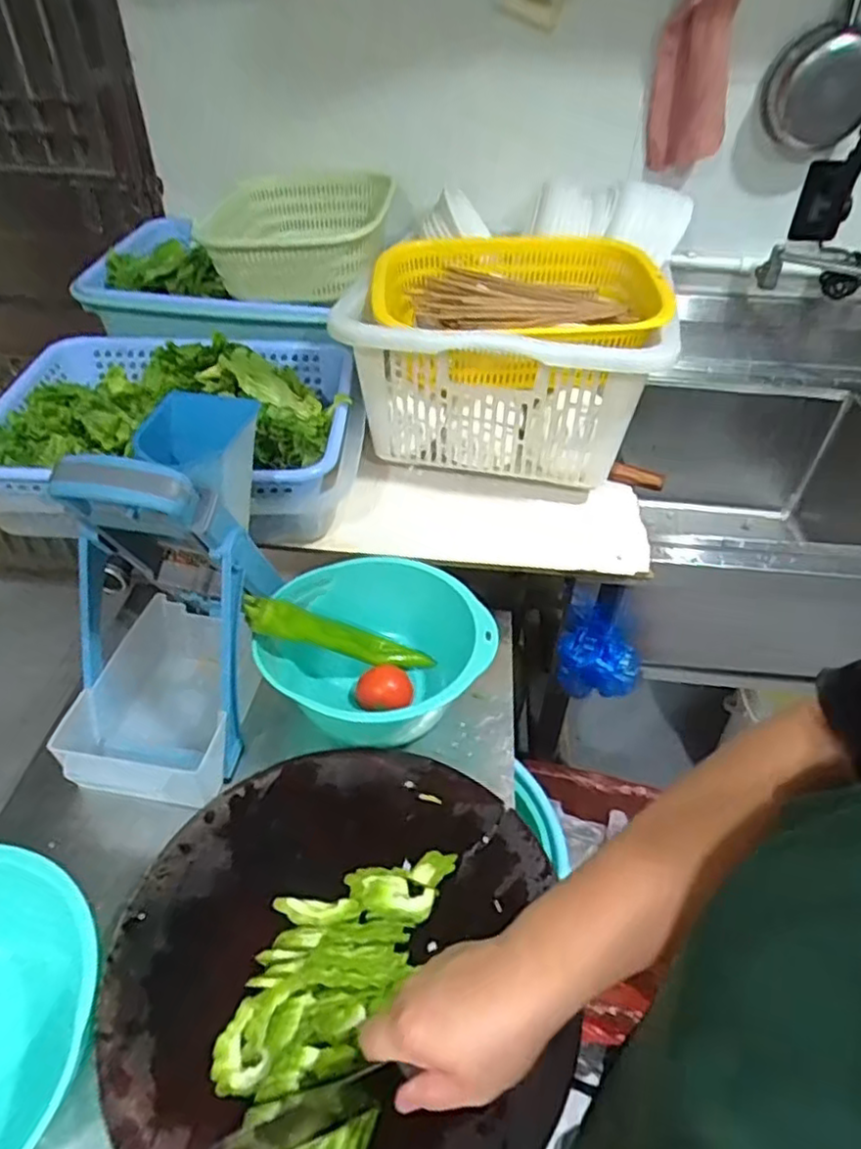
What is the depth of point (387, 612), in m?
0.634
